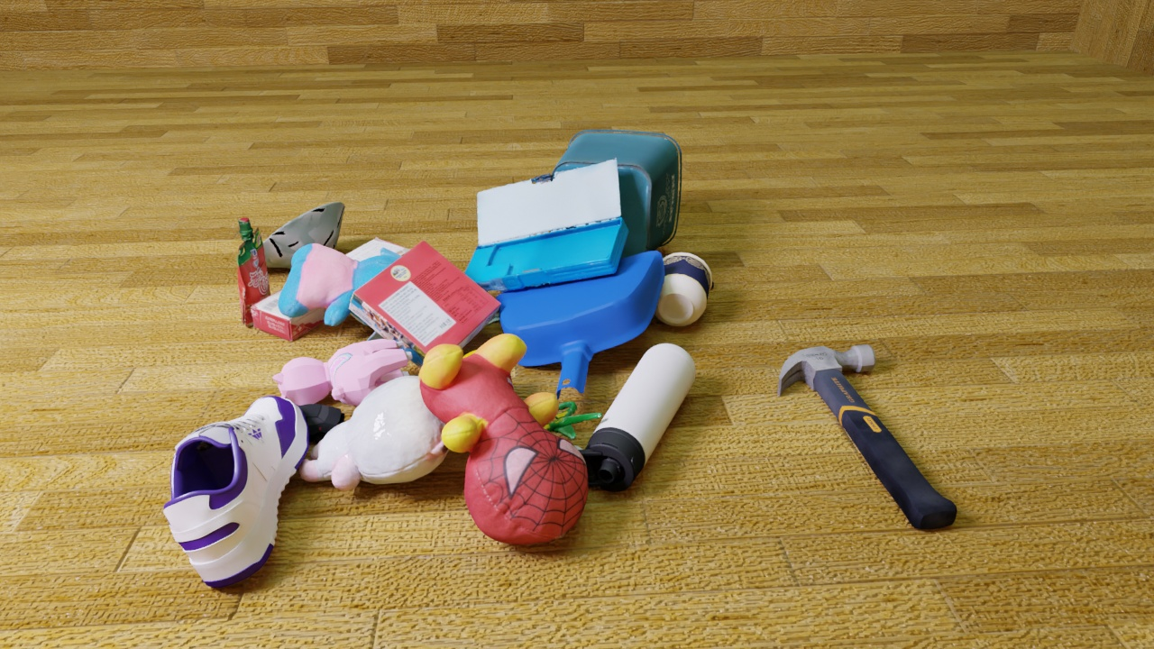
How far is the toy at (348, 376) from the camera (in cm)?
98.7
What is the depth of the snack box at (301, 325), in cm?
125.1
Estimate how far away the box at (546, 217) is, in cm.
118.2
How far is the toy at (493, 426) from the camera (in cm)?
80.8
